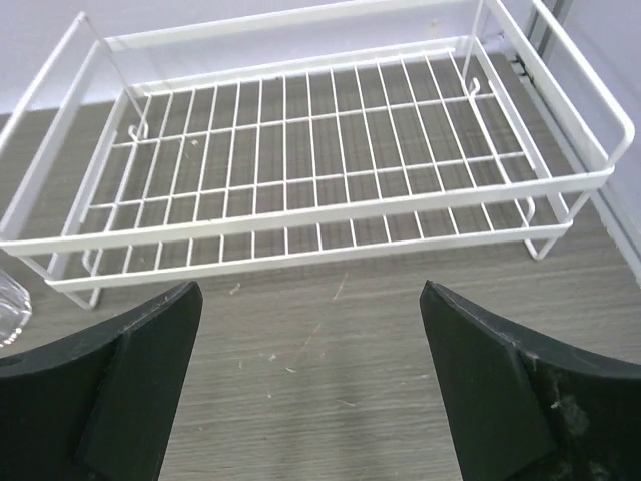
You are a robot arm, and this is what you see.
> What's the depth to the point at 61,182? Answer in a sentence.
Looking through the camera, the point at 61,182 is about 17.6 inches away.
> Find the depth of the point at 50,328. Answer in a sentence.
The depth of the point at 50,328 is 13.5 inches.
> please estimate depth for the point at 130,76
Answer in a sentence.
The point at 130,76 lies at roughly 21.0 inches from the camera.
> Of the two, the point at 554,205 and the point at 418,174, which one is farther back? Answer in a sentence.
For the point at 554,205 versus the point at 418,174, the deeper object is the point at 418,174.
> From this vantage point, how far off is the point at 158,158? Answer in a sentence.
The distance from the camera to the point at 158,158 is 17.8 inches.
> Would you say the point at 499,274 lies more than 26 inches from where the camera is?
No
